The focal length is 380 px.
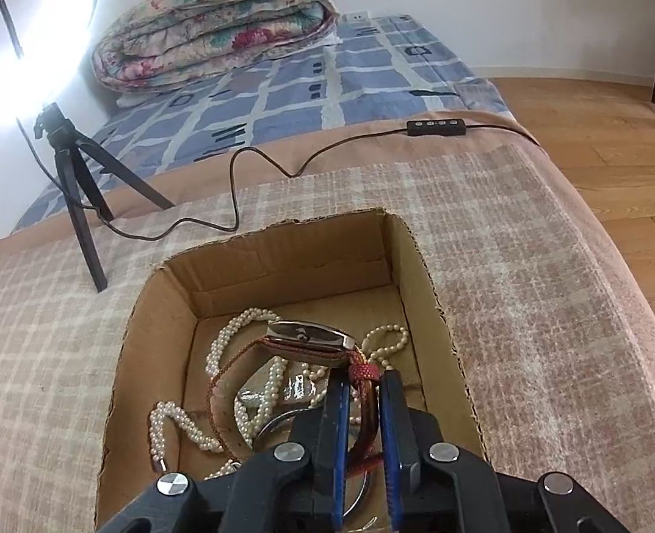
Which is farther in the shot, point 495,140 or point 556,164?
point 556,164

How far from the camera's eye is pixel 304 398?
8.31 inches

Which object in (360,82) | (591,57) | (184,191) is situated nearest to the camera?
(184,191)

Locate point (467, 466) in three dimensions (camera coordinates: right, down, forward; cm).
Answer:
(3.0, 4.4, 7.0)

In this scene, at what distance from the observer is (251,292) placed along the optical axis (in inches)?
10.24

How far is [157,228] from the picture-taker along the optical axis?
0.394 metres

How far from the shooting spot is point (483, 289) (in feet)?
0.794

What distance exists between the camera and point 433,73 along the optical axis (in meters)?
0.627

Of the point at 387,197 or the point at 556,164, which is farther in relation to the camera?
the point at 556,164

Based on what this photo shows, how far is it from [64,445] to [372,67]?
2.596 ft

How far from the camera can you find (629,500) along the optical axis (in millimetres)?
119

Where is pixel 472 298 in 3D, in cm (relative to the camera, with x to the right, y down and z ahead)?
(9.7, 2.1, 23.9)

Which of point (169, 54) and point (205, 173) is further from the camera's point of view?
point (169, 54)

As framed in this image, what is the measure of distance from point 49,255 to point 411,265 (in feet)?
1.638

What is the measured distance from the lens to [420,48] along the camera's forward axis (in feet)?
2.541

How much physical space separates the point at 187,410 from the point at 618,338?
27.9 centimetres

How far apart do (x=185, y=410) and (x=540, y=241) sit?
28.2cm

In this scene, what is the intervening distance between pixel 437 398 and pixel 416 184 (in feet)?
0.734

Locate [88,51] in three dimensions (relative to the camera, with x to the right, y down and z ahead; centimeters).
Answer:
(-72.4, -63.9, 81.8)

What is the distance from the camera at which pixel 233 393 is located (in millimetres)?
134

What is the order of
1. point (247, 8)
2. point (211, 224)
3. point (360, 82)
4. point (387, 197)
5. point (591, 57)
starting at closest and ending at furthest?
point (387, 197), point (211, 224), point (360, 82), point (247, 8), point (591, 57)

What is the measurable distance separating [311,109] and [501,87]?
3.606 feet

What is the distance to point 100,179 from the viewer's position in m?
0.605
